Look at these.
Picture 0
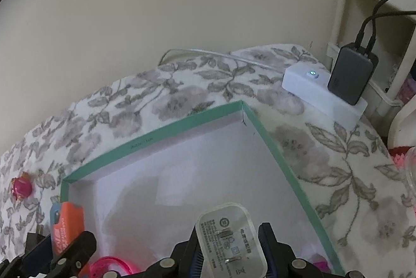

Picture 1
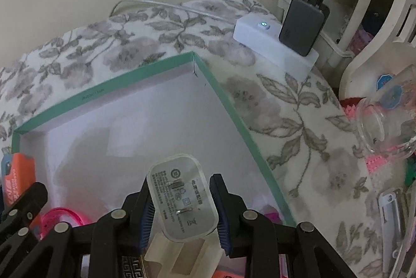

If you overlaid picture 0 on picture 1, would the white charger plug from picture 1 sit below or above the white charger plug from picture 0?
Above

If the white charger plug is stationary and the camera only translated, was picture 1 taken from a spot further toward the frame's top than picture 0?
No

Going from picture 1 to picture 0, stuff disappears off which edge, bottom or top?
Bottom

